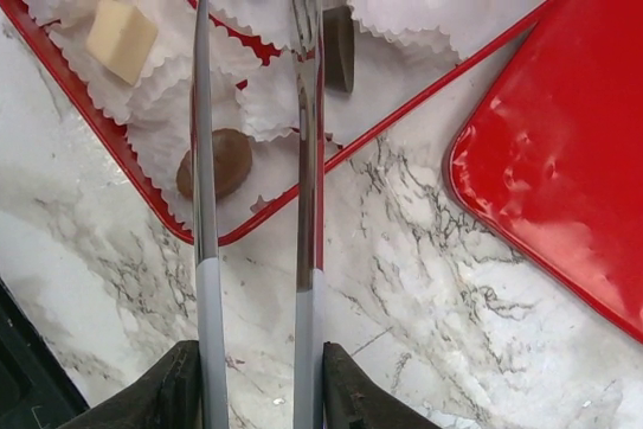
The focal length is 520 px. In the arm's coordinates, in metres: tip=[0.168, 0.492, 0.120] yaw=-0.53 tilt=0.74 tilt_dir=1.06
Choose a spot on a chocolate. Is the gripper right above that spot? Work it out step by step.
Chocolate: at (231, 142)
Going straight down, the gripper lands at: (275, 298)
Offset right in the image: about -0.017 m
Offset up in the image: about 0.071 m
Image right, in the arm's axes = (cos(yaw), sin(yaw)) = (cos(-0.53), sin(-0.53)) = (0.863, -0.506)
Image up, in the arm's axes = (-sin(yaw), cos(yaw)) = (0.506, 0.863)
Move = offset right * image right + offset up * image up = -0.017 * (0.863, -0.506) + 0.071 * (0.506, 0.863) = (0.021, 0.070) m
Target = tip + move = (0.168, 0.492) + (0.021, 0.070) = (0.189, 0.562) m
Distance to move = sqrt(0.021^2 + 0.070^2) = 0.073 m
Lined up (within 0.02 m)? 0.073 >= 0.02, so no
